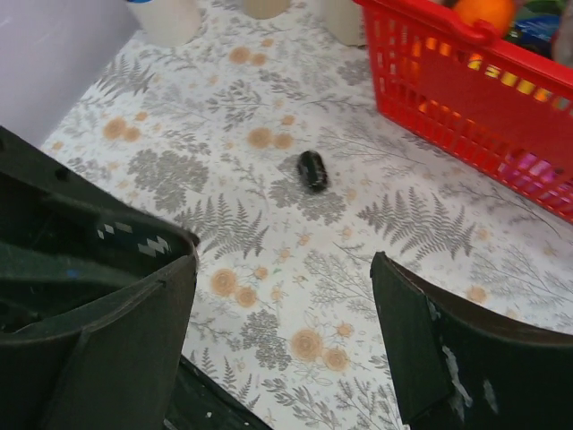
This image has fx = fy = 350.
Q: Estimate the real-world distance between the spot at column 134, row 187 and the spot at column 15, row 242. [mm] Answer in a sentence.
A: It's about 422 mm.
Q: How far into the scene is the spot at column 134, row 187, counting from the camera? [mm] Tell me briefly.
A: 592 mm, roughly.
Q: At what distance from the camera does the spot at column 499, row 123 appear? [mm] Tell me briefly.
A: About 371 mm from the camera.
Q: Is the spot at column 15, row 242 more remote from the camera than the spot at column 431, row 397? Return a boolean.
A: true
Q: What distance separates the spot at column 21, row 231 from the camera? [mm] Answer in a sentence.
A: It's 191 mm away.
